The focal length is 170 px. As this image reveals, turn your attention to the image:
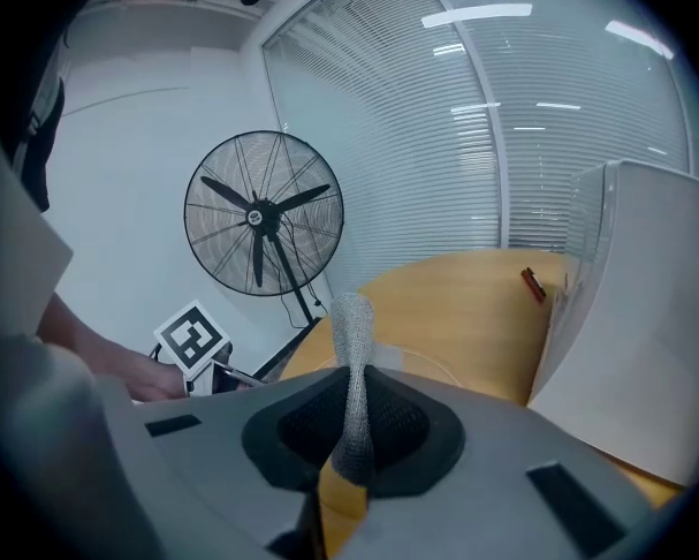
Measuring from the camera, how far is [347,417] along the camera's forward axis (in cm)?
8.6

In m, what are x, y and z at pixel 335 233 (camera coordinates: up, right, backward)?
(0.217, -0.065, -0.796)

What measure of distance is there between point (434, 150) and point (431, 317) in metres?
0.66

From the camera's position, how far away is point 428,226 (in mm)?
724

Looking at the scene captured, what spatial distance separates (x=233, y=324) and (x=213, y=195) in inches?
29.56

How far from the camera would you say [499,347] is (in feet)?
0.70

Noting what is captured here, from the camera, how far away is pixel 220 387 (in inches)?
6.21

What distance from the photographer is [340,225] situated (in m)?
0.78

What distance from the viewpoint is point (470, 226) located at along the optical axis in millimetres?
617

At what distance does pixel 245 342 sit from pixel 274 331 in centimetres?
21.1

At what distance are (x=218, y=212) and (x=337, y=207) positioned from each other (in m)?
0.55

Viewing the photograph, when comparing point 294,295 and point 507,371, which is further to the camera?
point 294,295

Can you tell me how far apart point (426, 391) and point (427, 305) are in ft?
1.09

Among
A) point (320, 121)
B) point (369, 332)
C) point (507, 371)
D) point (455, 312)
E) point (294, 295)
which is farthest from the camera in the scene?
point (294, 295)

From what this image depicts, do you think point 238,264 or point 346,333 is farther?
point 238,264

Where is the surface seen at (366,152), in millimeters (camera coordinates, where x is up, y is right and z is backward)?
(597, 76, -710)

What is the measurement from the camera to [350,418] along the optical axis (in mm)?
86

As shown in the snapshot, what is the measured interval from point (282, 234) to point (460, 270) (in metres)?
0.78

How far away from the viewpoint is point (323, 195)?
0.74 metres

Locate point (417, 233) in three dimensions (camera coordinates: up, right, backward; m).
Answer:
(0.220, 0.317, -0.769)

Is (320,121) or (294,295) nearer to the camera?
(320,121)

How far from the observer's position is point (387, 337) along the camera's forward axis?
0.32 metres

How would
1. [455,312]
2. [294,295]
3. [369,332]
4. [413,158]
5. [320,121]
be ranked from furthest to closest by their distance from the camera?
[294,295] → [320,121] → [413,158] → [455,312] → [369,332]
